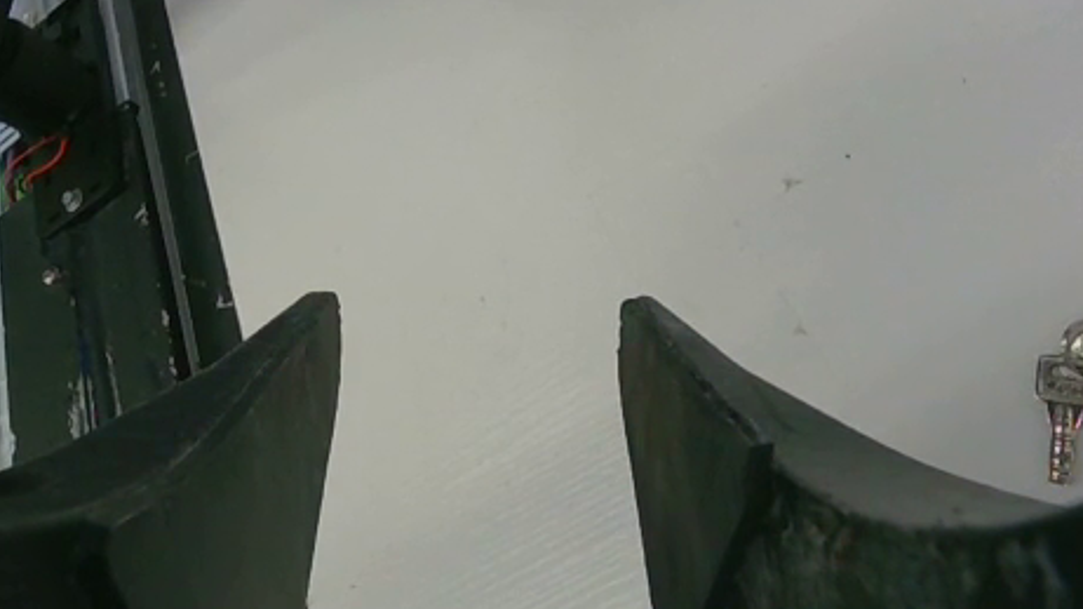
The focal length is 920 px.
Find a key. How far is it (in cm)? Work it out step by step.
Pixel: (1072, 382)
Edges: (1071, 356), (1071, 476)
Apparent span = 476 - 356 = 120 px
Real span ≈ 3.8 cm
Depth = focal length * real span / apparent span = 920 * 3.8 / 120 = 29.1 cm
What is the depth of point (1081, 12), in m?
0.341
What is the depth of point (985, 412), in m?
0.304
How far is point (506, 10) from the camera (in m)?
0.479
